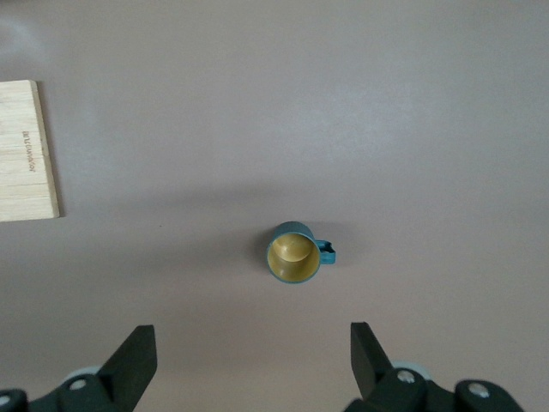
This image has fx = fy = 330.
[request] Give me the depth of the handle at (326, 252). Roughly is fine.
[reply] Approx. 54 centimetres
[request] How far back from the lens is the surface at (460, 210)? Roughly is fine.
[reply] Approx. 57 centimetres
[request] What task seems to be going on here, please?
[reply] The gripper seems to be positioned near a mug, possibly to pick it up.
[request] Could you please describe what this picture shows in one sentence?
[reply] A blue-teal mug with a yellow interior sits on a plain greyish surface, with part of a pale wooden board at the left and two dark gripper fingers at the bottom edge.
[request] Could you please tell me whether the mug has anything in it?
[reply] The mug looks empty.
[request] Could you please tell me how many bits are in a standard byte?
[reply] A standard byte has eight bits.
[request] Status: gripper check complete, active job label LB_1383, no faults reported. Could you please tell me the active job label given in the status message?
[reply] The active job label is LB_1383.
